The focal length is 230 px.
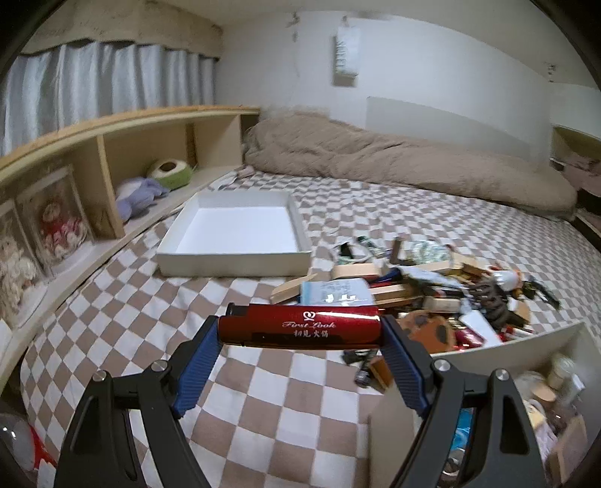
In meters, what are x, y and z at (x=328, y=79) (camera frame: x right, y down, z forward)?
(0.164, -0.949, 0.956)

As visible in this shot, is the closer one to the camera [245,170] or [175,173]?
[175,173]

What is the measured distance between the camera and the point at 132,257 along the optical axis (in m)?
0.39

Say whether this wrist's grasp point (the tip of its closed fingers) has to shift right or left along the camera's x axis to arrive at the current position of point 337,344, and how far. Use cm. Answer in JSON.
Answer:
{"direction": "right", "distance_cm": 1.9}

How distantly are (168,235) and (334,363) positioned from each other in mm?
367

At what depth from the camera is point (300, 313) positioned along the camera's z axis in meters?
0.11

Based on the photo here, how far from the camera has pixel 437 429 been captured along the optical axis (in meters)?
0.04

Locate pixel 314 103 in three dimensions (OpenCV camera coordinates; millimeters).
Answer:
(91, -834, 1046)

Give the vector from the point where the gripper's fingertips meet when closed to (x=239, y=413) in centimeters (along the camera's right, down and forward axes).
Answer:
(-5.8, 12.2, 5.7)

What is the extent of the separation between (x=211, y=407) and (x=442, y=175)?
1.08 metres

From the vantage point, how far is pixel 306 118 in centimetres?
91.7

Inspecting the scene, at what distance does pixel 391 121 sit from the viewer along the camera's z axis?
1.01 meters

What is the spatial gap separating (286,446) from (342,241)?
0.42 meters

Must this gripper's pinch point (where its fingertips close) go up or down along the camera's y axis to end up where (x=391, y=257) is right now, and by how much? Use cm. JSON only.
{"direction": "up", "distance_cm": 3.4}

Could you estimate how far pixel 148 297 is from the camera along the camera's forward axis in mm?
311

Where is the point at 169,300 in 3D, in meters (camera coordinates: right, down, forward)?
(-0.198, 0.067, 0.314)

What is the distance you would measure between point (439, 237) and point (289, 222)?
39.6cm

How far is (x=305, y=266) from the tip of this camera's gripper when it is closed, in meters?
0.26

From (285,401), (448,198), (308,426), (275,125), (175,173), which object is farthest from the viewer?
(275,125)

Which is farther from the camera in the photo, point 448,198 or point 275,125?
point 275,125

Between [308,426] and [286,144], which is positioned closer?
[308,426]

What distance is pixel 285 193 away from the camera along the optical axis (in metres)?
0.63

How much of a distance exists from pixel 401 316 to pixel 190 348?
10.75 inches

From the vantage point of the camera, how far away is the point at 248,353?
257 mm

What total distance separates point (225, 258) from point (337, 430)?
0.949 feet

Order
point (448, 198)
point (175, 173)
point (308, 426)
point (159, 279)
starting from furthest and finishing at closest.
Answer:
point (448, 198) → point (175, 173) → point (159, 279) → point (308, 426)

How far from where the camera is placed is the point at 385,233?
0.54 meters
